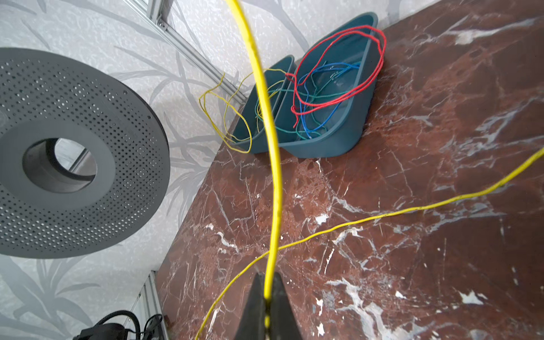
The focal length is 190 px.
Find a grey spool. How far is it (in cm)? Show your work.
Location: (67, 215)
Edges: (84, 64), (84, 254)
Span in pixels = 254 - 64 = 190 px
True span: about 19.6 cm
Distance from the camera = focal length * true span / span in pixels = 190 * 19.6 / 190 = 19.6 cm
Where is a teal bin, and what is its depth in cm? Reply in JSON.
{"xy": [259, 138], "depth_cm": 41.9}
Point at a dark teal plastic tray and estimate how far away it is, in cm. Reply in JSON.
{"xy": [354, 48], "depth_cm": 37.5}
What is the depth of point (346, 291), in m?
0.22
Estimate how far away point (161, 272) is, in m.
0.62
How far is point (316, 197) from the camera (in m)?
0.31
